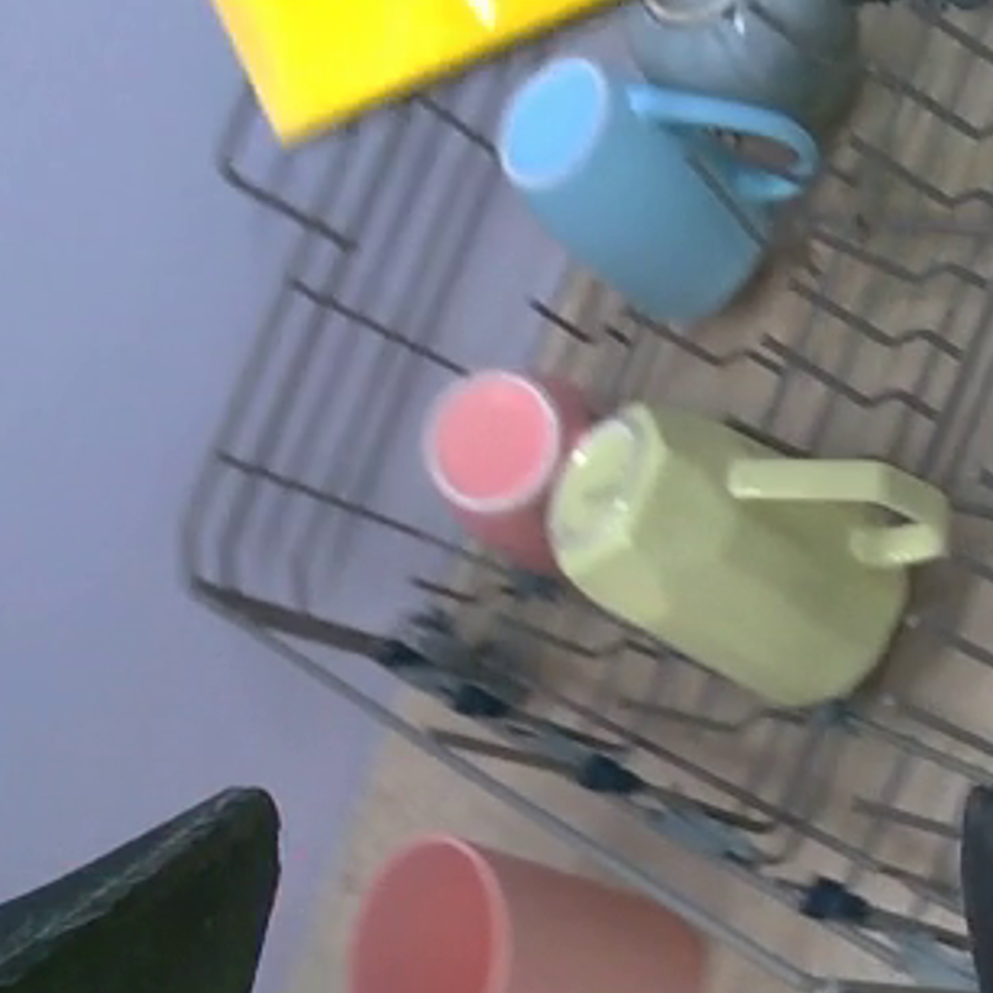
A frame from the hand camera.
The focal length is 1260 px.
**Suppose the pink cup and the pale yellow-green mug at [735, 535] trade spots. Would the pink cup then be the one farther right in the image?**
yes

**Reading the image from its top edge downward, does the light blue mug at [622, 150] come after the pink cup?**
no

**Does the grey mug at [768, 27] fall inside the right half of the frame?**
yes

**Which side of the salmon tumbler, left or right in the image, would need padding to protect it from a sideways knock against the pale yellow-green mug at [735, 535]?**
right

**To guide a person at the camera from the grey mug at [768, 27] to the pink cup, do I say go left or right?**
left

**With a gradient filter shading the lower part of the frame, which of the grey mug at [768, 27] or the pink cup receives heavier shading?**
the pink cup

